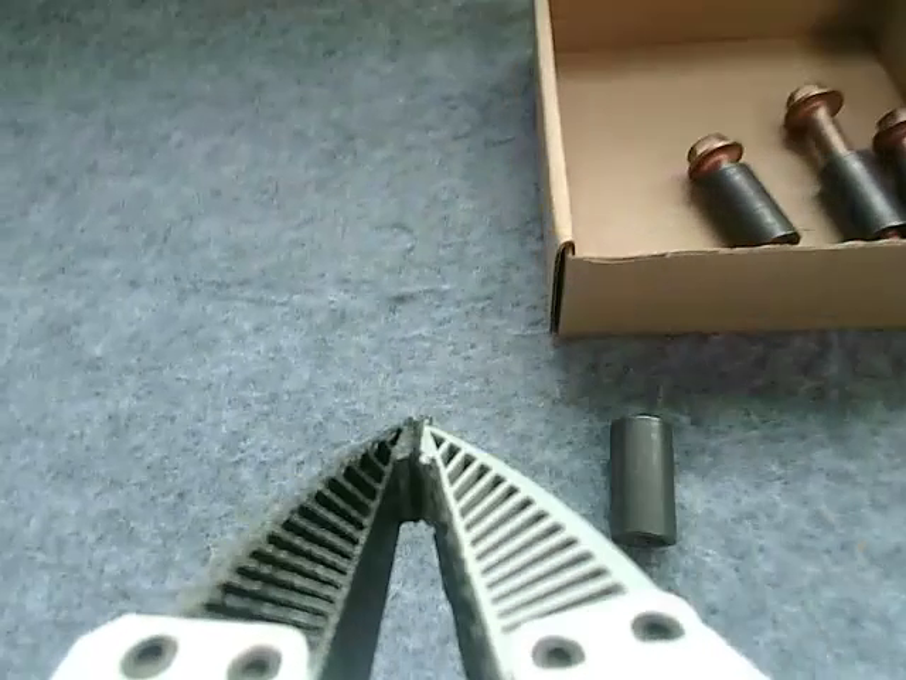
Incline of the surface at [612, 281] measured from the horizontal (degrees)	87
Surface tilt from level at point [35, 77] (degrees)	0
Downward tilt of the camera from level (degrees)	59
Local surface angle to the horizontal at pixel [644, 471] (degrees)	8
